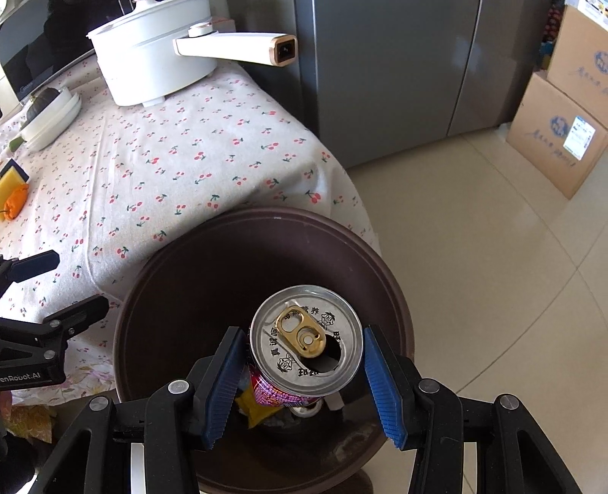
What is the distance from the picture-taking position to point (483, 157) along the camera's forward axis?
0.69 meters

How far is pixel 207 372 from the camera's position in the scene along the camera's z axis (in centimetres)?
8.3

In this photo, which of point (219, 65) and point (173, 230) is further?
point (219, 65)

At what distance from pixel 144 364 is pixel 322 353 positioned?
216mm

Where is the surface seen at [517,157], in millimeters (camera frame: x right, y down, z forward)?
(752, -343, 708)

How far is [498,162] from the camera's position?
683mm

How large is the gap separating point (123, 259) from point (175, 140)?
17.5cm

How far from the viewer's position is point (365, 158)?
23.68 inches

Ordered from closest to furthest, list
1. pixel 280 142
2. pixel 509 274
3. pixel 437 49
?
pixel 280 142 < pixel 437 49 < pixel 509 274

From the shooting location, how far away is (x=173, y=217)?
0.751 ft

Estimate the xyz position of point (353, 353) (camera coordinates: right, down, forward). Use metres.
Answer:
(0.020, 0.040, 0.105)

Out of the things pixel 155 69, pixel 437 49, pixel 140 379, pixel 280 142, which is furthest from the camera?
pixel 437 49

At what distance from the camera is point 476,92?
0.57m

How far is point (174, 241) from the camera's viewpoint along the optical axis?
23.7cm

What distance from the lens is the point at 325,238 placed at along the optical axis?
0.867 ft

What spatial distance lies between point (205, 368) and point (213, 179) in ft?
0.68

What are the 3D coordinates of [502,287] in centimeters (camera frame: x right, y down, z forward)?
(42.7, 7.2, 47.9)

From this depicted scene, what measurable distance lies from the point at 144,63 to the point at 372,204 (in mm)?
536

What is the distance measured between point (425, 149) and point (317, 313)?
2.469 ft

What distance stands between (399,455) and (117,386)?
424 mm

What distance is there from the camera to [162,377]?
249mm

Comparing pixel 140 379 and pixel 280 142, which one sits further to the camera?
pixel 280 142

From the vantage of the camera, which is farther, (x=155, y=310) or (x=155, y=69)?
(x=155, y=69)
